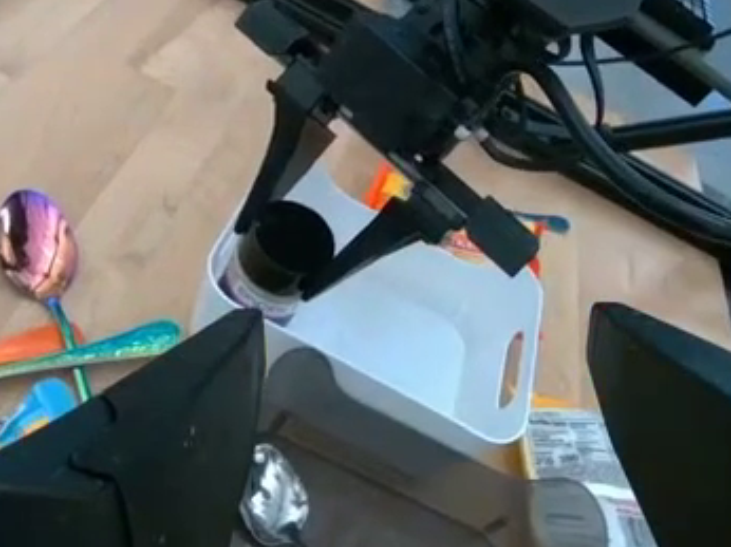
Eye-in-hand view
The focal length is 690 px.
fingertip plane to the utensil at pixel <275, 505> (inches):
7.0
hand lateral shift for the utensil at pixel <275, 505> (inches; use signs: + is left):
2.1
